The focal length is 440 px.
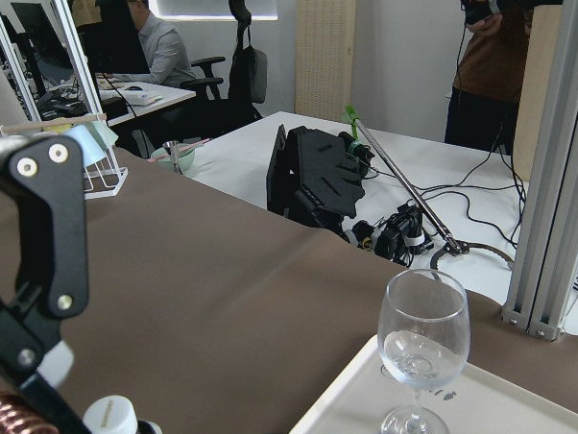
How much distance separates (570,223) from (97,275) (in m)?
0.707

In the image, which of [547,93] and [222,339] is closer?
[547,93]

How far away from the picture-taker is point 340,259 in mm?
733

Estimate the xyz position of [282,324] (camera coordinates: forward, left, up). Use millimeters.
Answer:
(623, 9, -150)

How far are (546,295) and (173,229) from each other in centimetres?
64.2

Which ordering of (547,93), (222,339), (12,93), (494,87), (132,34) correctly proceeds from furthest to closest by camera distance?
(132,34)
(12,93)
(494,87)
(222,339)
(547,93)

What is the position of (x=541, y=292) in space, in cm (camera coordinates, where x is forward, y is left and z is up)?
(52.3, -29.8, -8.9)

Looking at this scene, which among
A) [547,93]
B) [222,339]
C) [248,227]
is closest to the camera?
[547,93]

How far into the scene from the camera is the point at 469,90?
1372mm

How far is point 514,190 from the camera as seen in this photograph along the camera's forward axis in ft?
3.474

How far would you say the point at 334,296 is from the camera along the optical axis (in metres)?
0.660

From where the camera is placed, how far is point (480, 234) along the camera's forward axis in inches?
36.35

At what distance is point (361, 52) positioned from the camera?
2.733m

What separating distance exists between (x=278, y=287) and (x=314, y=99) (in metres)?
2.301

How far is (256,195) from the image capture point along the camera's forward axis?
3.860 feet

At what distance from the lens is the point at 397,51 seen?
8.488 ft

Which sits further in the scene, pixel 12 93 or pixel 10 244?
pixel 12 93

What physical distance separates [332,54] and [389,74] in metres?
0.365

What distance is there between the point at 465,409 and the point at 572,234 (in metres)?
0.220

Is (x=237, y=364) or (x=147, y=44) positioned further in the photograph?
(x=147, y=44)

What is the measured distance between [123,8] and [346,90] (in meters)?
1.356

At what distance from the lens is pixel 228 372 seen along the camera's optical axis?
1.849ft

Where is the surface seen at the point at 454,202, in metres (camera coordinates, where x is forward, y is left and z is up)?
(1.046, -0.391, 0.035)
